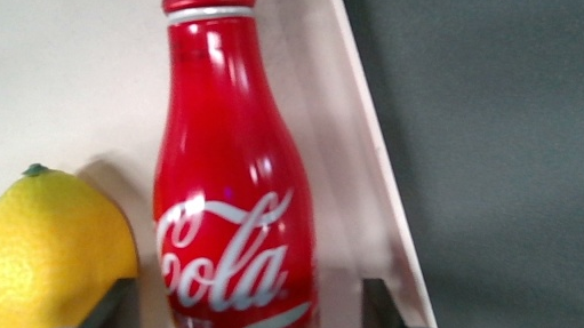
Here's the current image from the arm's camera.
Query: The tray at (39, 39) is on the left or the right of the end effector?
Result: left
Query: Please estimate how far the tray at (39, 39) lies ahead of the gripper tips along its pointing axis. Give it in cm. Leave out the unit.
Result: 4.1
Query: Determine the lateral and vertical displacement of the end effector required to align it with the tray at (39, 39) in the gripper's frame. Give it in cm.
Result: left by 8.9, then up by 9.2
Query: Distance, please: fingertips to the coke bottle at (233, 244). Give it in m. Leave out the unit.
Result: 0.039
